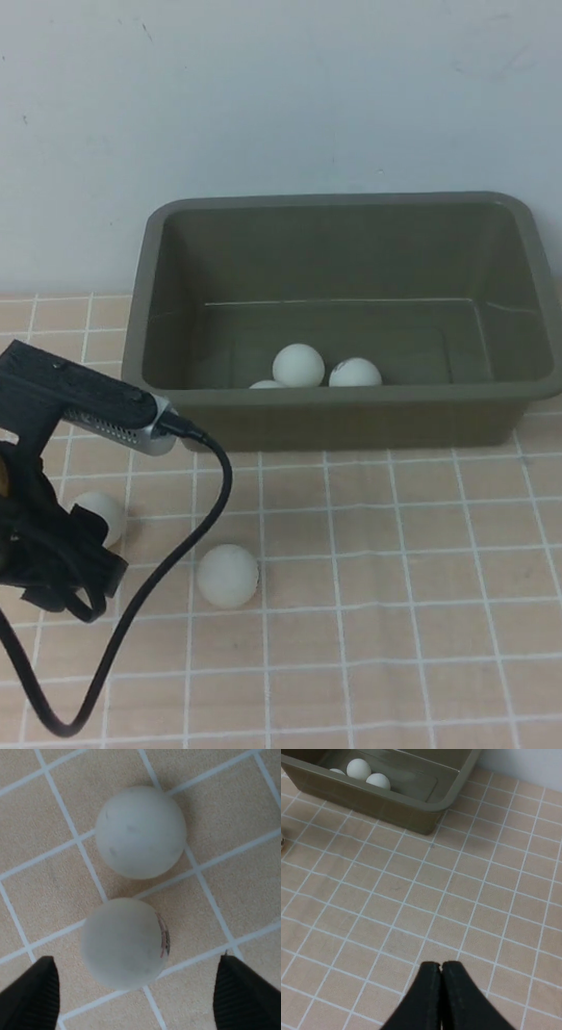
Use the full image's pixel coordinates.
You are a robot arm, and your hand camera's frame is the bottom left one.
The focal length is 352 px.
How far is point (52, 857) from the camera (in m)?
0.180
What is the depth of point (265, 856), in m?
0.166
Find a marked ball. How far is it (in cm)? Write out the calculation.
Position in the image: (126, 943)
Edges: (103, 903), (146, 986)
Size in pixels = √((146 − 103)² + (986 − 903)²) = 93 px
Real size ≈ 3.8 cm
Depth = focal length × real size / size in pixels = 352 × 3.8 / 93 = 14.4 cm
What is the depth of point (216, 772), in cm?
16.9
